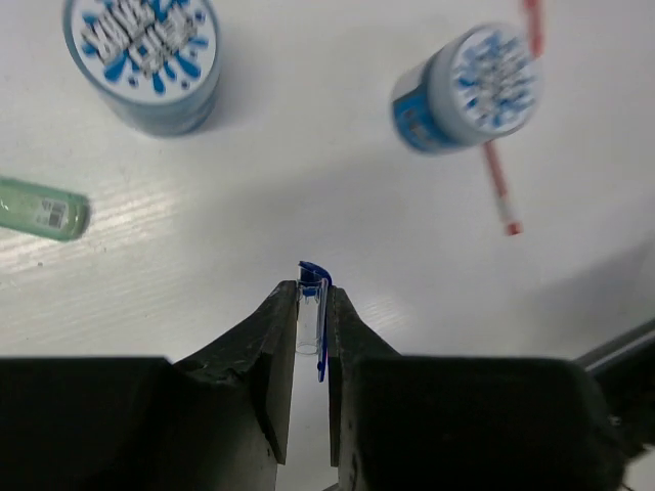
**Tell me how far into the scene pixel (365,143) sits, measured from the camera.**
28.0 cm.

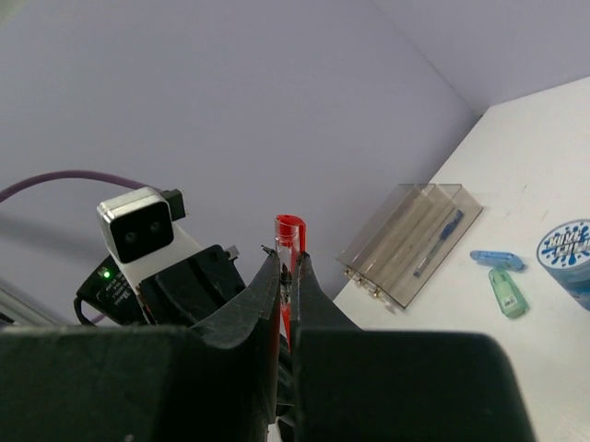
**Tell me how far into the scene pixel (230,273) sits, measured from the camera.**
25.5 cm.

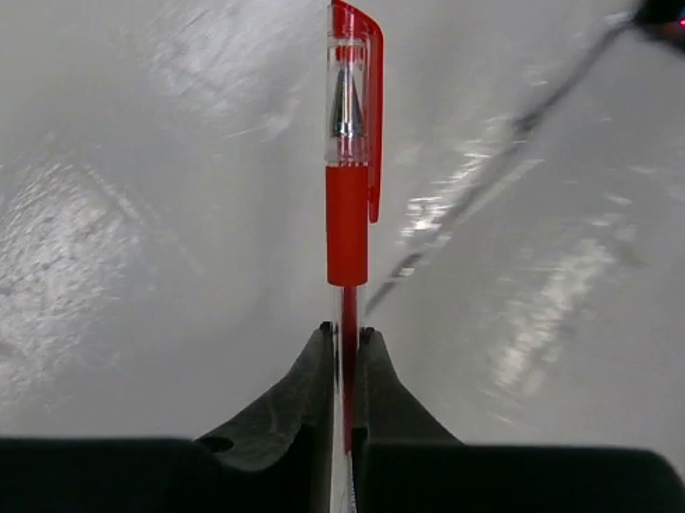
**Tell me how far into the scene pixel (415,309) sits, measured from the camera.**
19.0 cm.

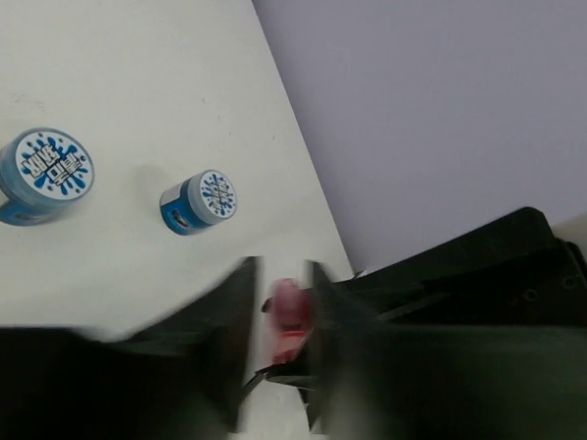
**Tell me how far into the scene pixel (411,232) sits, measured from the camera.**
83.0 cm.

